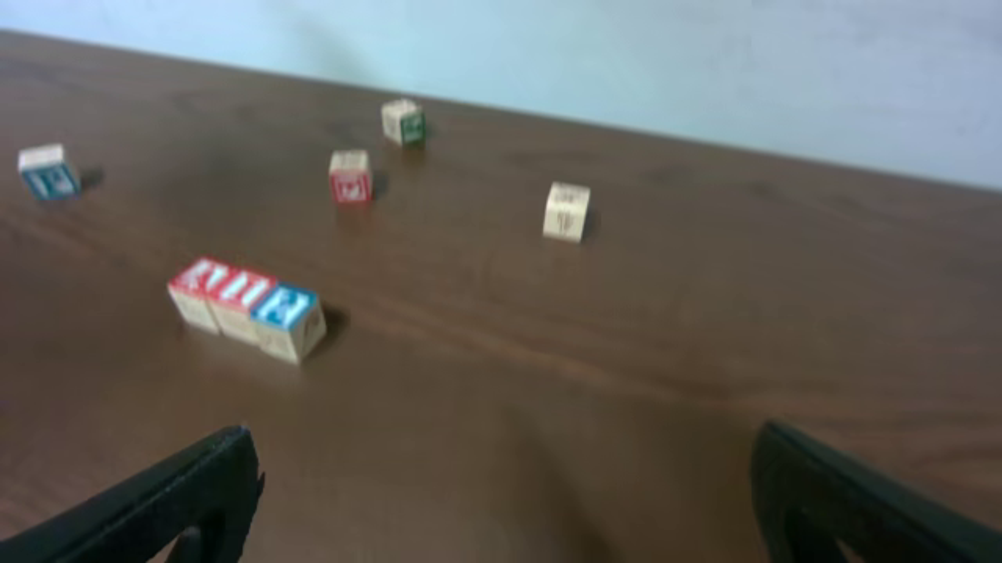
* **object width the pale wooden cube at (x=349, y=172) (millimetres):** 34
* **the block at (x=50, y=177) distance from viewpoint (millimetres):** 401
